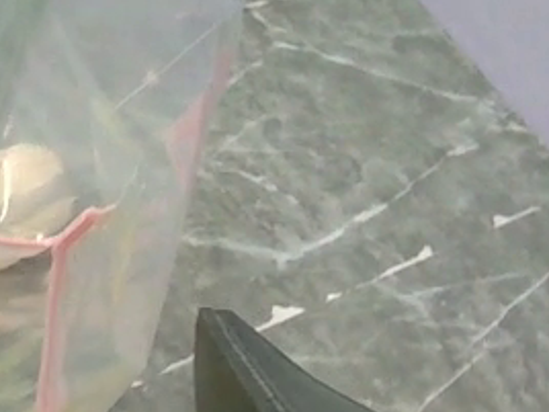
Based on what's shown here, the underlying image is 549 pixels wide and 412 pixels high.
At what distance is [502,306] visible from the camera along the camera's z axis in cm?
59.4

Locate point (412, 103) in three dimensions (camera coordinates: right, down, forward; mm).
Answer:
(94, -73, 674)

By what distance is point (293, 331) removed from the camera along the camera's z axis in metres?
0.515

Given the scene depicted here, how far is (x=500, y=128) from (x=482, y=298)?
0.161m

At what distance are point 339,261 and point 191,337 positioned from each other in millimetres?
118

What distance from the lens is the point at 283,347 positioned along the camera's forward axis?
50.6cm

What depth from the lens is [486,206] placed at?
0.642 m

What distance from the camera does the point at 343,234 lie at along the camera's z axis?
573 millimetres

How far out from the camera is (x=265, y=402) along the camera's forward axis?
10.0cm

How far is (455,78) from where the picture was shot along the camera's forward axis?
71.0 centimetres

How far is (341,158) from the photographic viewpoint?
0.611 m

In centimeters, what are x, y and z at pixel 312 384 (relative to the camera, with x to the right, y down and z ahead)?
(0.4, 2.1, 10.9)

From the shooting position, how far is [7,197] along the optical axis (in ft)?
1.498

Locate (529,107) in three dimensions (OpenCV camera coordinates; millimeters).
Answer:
(182, -73, 712)

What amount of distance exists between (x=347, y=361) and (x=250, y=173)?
0.132 metres
